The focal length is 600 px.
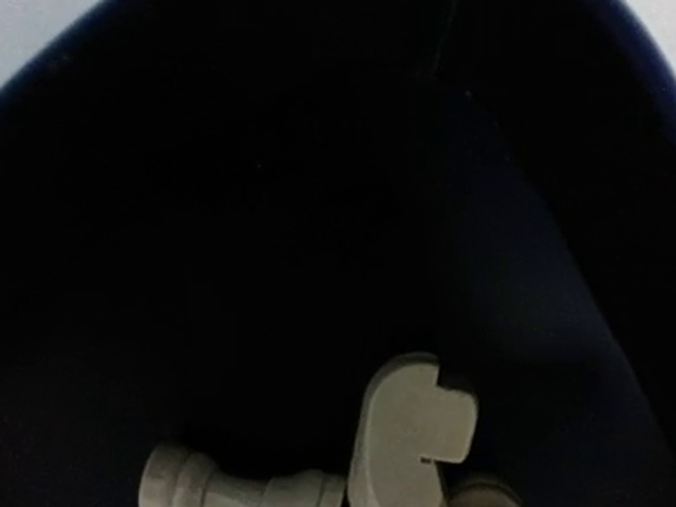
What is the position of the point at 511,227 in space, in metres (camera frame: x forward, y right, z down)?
(0.087, 0.026, -0.004)

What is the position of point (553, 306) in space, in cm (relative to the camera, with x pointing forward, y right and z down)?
(8.8, 3.3, 0.8)

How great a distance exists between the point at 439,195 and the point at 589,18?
0.057 metres

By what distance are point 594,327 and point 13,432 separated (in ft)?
0.343

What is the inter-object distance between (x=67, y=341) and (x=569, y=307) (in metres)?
0.083

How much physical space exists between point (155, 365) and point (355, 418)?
0.034 m

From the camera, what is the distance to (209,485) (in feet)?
0.277

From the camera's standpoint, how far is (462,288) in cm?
8.9

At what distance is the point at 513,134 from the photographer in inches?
3.36

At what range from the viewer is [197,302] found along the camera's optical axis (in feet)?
0.306

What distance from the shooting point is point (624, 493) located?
0.089 meters

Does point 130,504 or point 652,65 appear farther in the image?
point 130,504

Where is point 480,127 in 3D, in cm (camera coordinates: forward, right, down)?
(8.7, 2.1, -1.9)

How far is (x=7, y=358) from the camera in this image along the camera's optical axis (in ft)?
0.321

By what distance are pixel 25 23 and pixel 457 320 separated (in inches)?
3.58

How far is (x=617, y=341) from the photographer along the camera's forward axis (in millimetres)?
87

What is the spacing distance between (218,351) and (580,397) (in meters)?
0.058

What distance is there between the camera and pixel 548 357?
0.089m

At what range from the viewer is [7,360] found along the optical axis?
9.8cm

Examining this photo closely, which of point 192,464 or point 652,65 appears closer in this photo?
point 652,65
